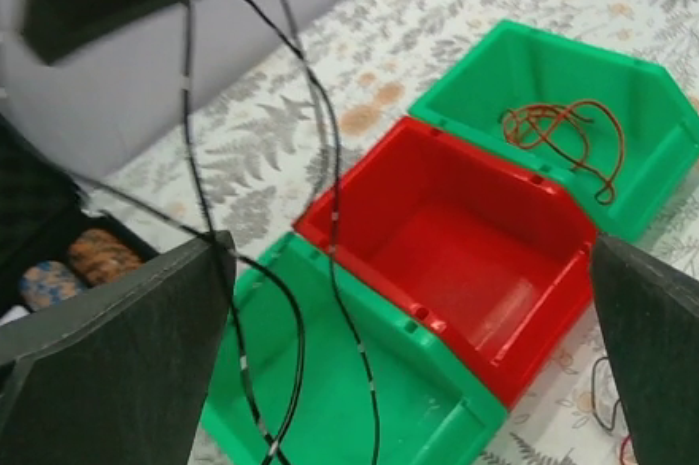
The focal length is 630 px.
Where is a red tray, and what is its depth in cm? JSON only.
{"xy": [456, 232], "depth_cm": 48.0}
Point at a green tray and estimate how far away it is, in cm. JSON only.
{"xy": [520, 65], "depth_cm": 51.8}
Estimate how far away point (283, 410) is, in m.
0.42
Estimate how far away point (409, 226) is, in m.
0.50
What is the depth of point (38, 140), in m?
0.59
